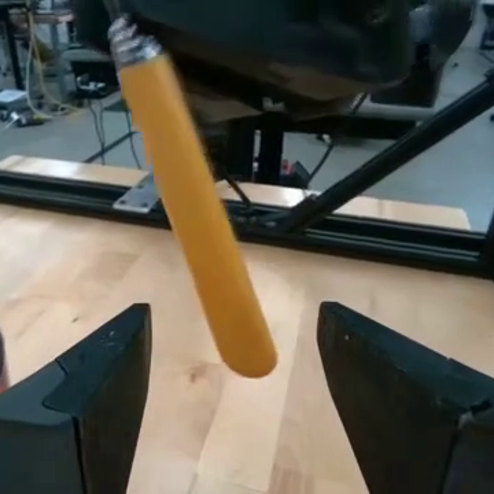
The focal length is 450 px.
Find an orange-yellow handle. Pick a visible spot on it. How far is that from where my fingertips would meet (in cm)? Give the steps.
Where the fingertips would meet: at (231, 329), depth ≈ 11.0 cm
Orange-yellow handle: at (201, 206), depth ≈ 10.9 cm
Ahead = object depth − fingertip depth = 10.9 − 11.0 = -0.1 cm
Right of the fingertips ≈ -0.7 cm
Down from the fingertips ≈ -3.0 cm
Distance = √(ahead² + right² + down²) = √((-0.1)² + (-0.7)² + (-3.0)²) = 3.1 cm
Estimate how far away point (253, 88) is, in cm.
12.3
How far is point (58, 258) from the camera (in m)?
0.512
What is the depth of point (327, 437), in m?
0.306
